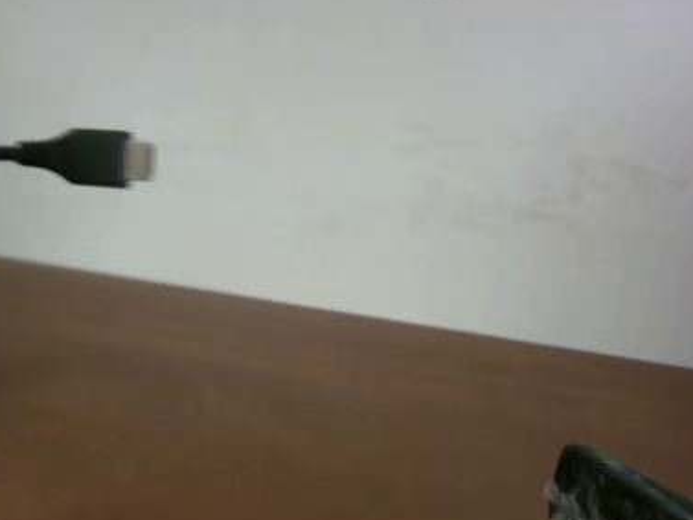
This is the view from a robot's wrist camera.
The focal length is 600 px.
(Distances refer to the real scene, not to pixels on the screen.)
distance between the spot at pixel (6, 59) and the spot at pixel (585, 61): 579 millimetres
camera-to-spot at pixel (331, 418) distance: 475 millimetres
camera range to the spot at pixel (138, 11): 574 millimetres
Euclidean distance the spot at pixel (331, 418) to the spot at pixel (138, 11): 433 millimetres
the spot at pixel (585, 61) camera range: 557 millimetres
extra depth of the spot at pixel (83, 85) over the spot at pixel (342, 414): 122 millimetres
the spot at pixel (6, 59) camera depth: 601 millimetres
